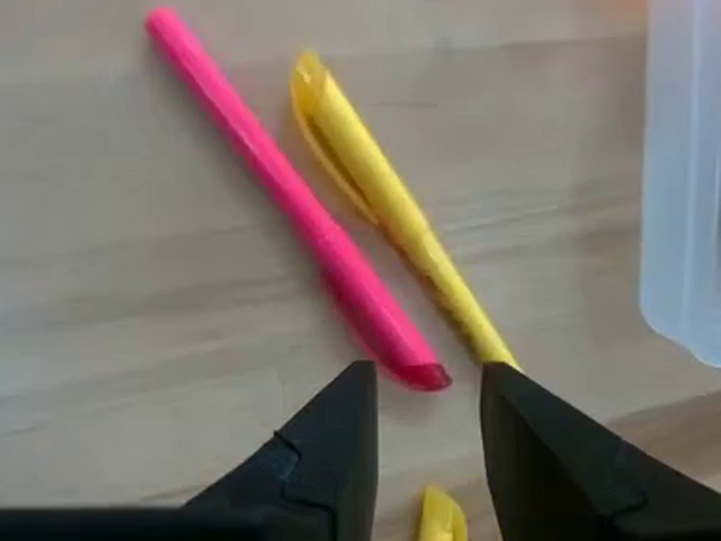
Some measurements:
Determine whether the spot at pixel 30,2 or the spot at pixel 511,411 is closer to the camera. The spot at pixel 511,411.
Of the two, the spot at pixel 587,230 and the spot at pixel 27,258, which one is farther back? The spot at pixel 587,230.
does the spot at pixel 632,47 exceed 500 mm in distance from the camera No.
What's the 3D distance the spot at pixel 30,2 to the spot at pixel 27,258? 69 mm.
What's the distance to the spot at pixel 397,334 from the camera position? 190 mm.
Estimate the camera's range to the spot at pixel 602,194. 214 mm.
